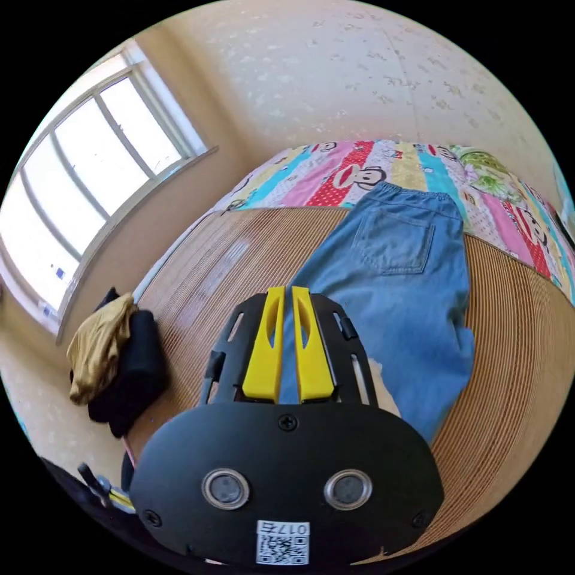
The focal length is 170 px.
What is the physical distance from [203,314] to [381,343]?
348 mm

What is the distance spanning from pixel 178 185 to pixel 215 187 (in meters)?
0.271

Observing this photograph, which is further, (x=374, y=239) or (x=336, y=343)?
(x=374, y=239)

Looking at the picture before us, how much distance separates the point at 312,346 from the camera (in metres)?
0.076

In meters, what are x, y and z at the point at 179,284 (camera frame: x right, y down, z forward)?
(-0.335, -0.028, 0.450)

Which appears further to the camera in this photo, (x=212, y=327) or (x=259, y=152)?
(x=259, y=152)

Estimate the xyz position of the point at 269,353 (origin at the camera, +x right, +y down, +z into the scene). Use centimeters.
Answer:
(-0.9, 2.7, 7.3)

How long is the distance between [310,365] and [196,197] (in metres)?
1.275

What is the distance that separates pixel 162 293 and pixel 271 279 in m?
0.417

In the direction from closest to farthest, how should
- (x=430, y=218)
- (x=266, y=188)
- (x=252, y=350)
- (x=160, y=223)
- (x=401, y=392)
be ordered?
(x=252, y=350), (x=401, y=392), (x=430, y=218), (x=266, y=188), (x=160, y=223)

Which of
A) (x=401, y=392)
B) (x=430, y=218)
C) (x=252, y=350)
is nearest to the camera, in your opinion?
(x=252, y=350)

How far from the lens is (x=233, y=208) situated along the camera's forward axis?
592 millimetres

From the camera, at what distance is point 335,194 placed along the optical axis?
1.340ft

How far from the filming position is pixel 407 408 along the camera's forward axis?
0.141 metres

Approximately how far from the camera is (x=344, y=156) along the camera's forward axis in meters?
0.555

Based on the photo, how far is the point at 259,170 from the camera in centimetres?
78.4

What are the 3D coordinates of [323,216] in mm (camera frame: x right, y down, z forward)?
(82, -183, 372)

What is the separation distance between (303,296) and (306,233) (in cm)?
28.6

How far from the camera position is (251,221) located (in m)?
0.478

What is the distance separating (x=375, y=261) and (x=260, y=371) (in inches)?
10.49

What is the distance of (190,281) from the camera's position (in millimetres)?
434

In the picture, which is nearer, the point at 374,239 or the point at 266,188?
the point at 374,239

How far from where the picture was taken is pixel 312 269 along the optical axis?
28.8cm
